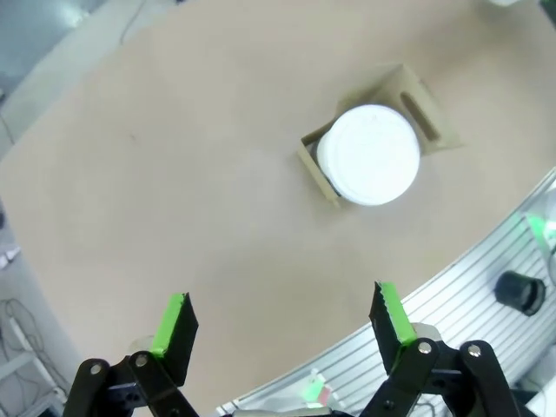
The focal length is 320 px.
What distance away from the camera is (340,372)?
59.0 centimetres

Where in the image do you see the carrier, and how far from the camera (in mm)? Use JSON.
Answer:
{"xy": [419, 95], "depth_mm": 229}

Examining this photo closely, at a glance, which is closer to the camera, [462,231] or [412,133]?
[412,133]

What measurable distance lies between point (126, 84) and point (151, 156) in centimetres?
13.6

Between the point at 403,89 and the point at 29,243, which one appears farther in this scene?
the point at 29,243

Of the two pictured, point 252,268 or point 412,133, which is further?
point 252,268

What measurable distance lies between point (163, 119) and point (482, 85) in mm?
534

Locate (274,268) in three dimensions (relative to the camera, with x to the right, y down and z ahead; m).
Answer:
(-0.005, 0.080, 0.447)

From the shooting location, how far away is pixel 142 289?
0.451 m

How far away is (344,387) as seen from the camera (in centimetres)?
58.9

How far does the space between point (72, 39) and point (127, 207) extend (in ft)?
5.306

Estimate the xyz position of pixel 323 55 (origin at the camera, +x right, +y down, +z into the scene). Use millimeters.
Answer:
(70, -241, 437)

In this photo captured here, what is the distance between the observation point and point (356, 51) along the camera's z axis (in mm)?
436

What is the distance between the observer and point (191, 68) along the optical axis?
441 millimetres

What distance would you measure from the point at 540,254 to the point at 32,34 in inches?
104.96

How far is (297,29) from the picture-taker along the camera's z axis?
43.7cm

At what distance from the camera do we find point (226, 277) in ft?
1.470

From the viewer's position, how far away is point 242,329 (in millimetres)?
450
